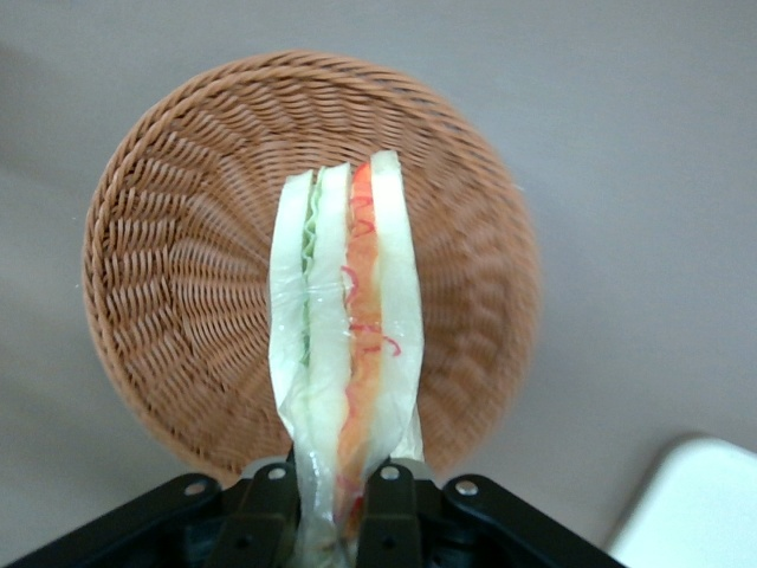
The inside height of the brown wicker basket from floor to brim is 0.048 metres.
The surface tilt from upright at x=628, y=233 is 90 deg.
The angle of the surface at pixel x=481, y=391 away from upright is 30 deg.
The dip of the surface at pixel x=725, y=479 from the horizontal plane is 1 deg.
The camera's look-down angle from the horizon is 78 deg.
